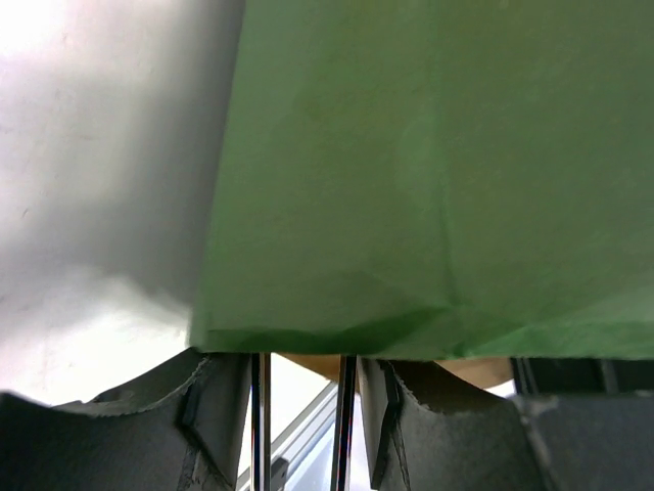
Operator: How far is pixel <49, 146> from where the picture was taken?
Robot: 13.4 cm
Operator: How far is pixel <22, 148> from where the picture was taken?
Robot: 12.7 cm
Operator: How far is pixel <192, 24> from where the picture was taken?
Robot: 17.1 cm
